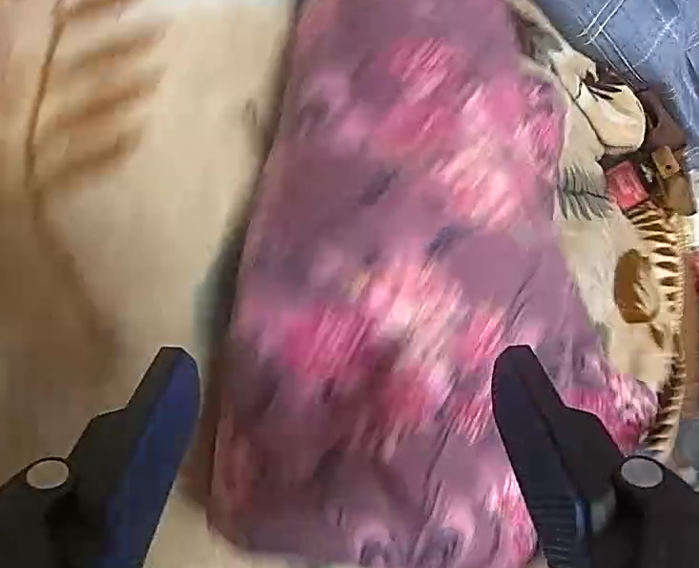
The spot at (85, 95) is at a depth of seventeen centimetres.
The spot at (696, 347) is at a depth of sixty-three centimetres.
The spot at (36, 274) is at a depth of fifteen centimetres.
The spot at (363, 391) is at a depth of fifteen centimetres.
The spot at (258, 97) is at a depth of twenty-three centimetres.
